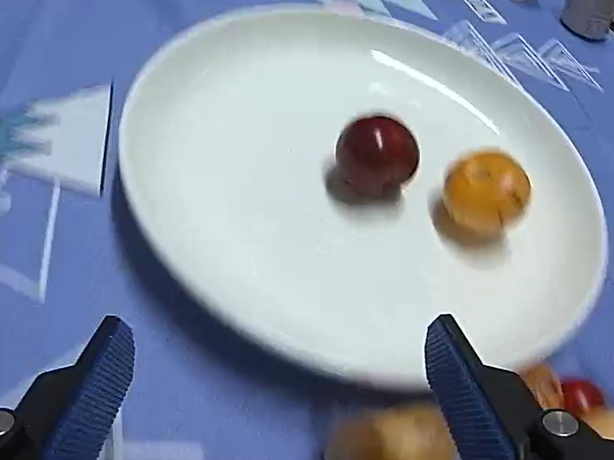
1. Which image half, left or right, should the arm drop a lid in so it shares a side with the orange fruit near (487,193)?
right
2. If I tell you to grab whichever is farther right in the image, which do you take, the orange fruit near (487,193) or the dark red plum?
the orange fruit
